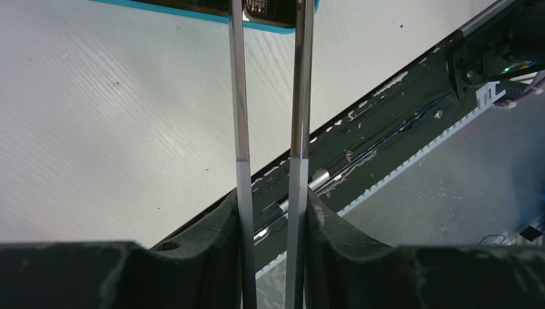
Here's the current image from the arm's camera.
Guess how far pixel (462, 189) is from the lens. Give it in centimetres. Roughly 44.0 centimetres.
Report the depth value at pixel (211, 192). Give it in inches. Maybe 11.2 inches.
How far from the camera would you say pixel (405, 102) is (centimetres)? Depth: 32.2 centimetres.
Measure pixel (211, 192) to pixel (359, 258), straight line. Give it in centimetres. Approximately 25.7 centimetres.
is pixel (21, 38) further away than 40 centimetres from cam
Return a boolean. false
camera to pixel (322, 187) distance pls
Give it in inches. 13.0 inches, roughly.
